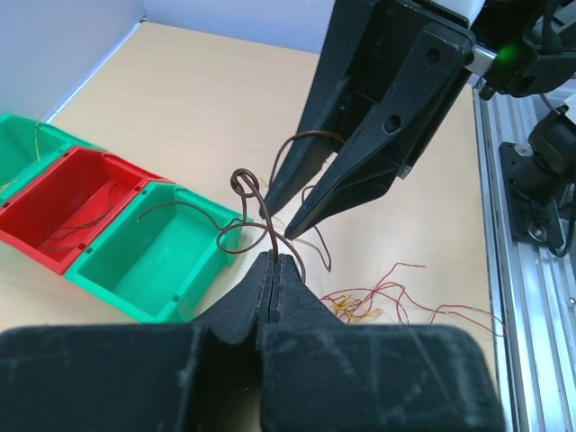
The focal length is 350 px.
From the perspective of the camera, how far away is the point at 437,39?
0.480ft

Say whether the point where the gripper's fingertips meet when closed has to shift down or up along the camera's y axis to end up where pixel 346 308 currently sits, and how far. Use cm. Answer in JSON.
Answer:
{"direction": "down", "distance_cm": 9.1}

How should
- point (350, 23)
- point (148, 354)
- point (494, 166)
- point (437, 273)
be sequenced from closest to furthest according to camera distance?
point (148, 354) → point (350, 23) → point (437, 273) → point (494, 166)

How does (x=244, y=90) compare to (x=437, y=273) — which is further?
(x=244, y=90)

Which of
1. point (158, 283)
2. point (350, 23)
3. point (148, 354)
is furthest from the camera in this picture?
point (158, 283)

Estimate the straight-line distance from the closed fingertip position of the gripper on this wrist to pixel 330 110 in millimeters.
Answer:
84

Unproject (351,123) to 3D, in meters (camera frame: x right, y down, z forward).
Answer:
(0.035, -0.057, 0.205)

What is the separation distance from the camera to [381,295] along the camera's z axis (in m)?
0.443

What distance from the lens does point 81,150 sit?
0.447 metres

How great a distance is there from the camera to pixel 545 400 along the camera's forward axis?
0.387 metres

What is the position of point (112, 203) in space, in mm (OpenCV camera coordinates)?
(-250, -24, 489)

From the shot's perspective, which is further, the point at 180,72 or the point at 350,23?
the point at 180,72

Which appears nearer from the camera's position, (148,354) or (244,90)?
(148,354)

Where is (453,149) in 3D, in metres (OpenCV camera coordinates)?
(0.277, -0.121, 0.596)

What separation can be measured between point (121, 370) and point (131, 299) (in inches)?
16.99

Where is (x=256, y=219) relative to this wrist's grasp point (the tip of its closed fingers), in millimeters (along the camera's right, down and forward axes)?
(-41, -19, 345)

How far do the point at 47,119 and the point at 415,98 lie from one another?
628 millimetres

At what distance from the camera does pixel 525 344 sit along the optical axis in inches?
16.52

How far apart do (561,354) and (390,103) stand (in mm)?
432

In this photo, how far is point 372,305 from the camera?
17.14 inches

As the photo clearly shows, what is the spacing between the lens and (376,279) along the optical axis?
1.493ft

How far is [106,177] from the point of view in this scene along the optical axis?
19.75 inches

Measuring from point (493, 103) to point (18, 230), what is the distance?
0.789 meters

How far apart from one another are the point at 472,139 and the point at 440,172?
111 mm

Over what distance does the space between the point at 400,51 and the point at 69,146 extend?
43.2cm

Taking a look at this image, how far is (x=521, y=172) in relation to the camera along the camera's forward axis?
53.2cm

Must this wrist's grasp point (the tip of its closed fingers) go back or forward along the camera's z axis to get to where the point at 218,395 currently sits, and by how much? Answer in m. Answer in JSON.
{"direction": "back", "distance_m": 0.099}
